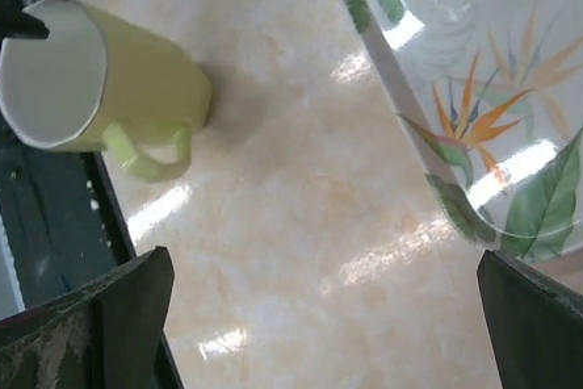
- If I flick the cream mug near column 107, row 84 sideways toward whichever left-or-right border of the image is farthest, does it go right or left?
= right
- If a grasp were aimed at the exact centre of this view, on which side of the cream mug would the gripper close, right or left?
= right
